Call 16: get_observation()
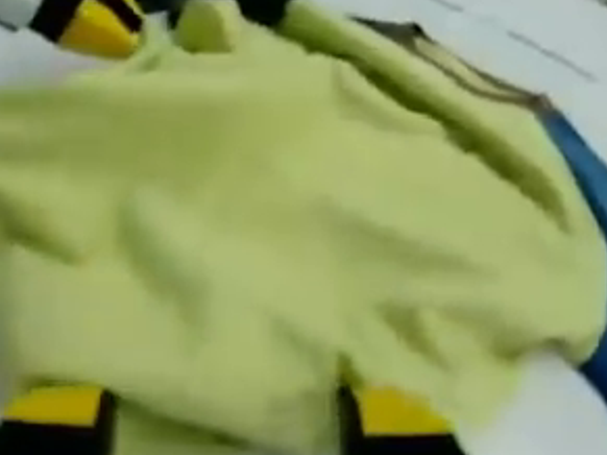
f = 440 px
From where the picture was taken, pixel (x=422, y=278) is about 173 mm away.
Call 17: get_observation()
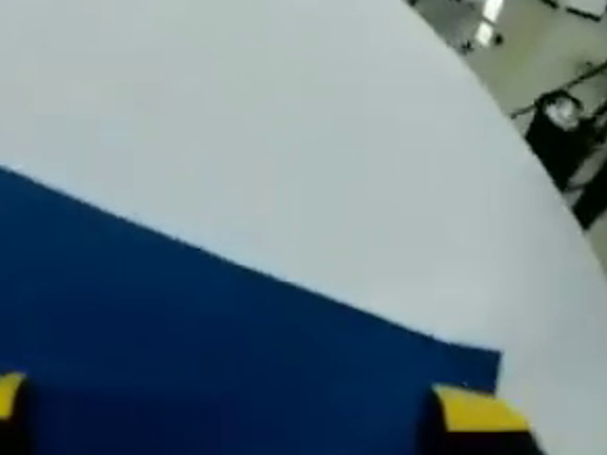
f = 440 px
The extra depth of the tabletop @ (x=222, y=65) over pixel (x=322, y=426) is 128 mm.
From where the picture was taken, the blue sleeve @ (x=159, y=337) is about 146 mm away.
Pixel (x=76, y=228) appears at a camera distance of 171 mm.
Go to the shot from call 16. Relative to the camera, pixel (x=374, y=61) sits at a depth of 267 mm.
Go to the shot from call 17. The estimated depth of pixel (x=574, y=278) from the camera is 182 mm.
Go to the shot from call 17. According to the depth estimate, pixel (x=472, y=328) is 163 mm from the camera.
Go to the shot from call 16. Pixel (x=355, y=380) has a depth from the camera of 139 mm.
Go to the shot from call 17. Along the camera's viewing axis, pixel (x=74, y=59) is 259 mm out.
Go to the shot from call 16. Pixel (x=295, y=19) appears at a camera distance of 290 mm.
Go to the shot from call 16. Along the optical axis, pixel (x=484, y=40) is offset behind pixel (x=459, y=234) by 181 mm.
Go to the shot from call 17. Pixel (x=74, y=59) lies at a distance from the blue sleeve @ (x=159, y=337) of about 221 mm.
